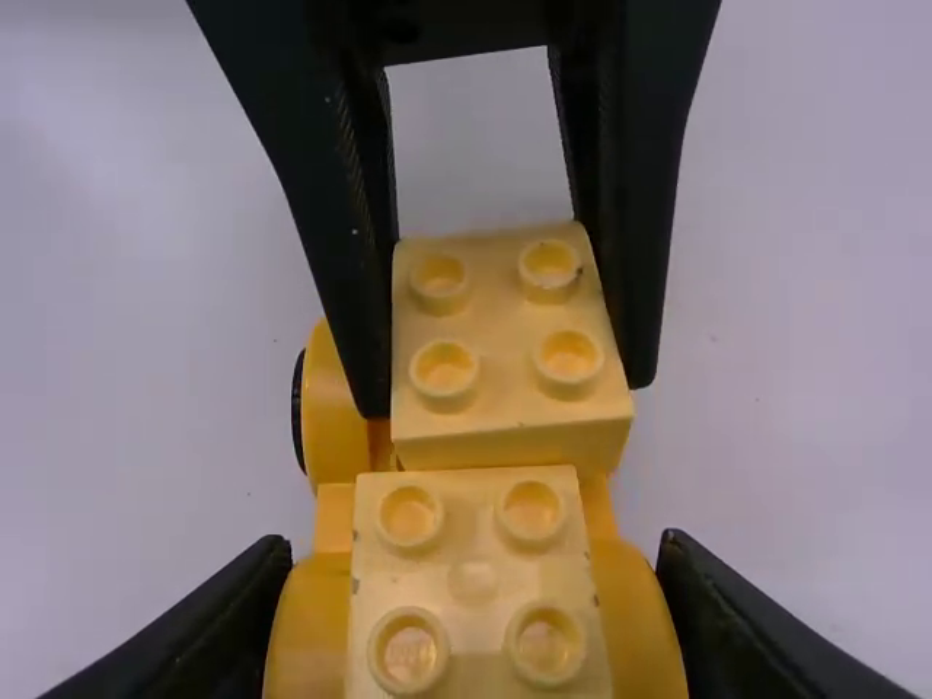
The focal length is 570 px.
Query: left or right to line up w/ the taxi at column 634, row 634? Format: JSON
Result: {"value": "right"}
